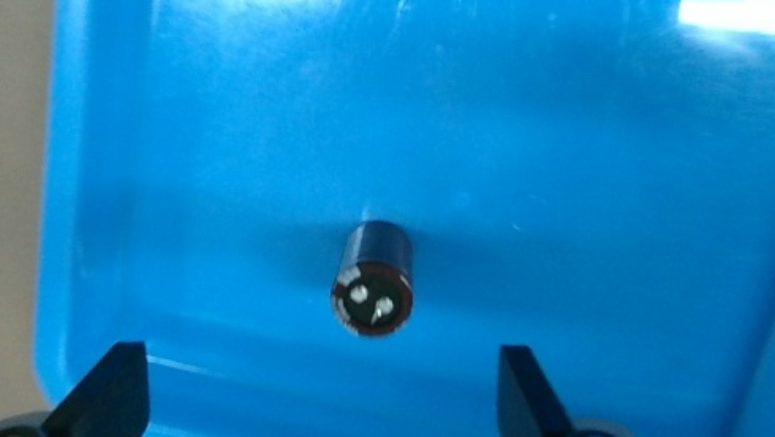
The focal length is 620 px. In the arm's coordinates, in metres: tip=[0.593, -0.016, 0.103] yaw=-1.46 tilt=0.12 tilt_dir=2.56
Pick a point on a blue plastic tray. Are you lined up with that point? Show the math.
Blue plastic tray: at (103, 160)
Spot straight below the gripper: (345, 290)
Error right in the picture ≈ -0.102 m
Error up in the picture ≈ 0.044 m
Picture right, in the arm's axes = (cos(yaw), sin(yaw)) = (cos(-1.46), sin(-1.46)) = (0.111, -0.994)
Picture up, in the arm's axes = (-sin(yaw), cos(yaw)) = (0.994, 0.111)
Move = error right × picture right + error up × picture up = -0.102 × (0.111, -0.994) + 0.044 × (0.994, 0.111) = (0.032, 0.106) m
New position = tip + move = (0.593, -0.016) + (0.032, 0.106) = (0.625, 0.090) m
Length of the move = √(0.032² + 0.106²) = 0.111 m
Lined up (within 0.02 m)? 0.111 ≥ 0.02, so no
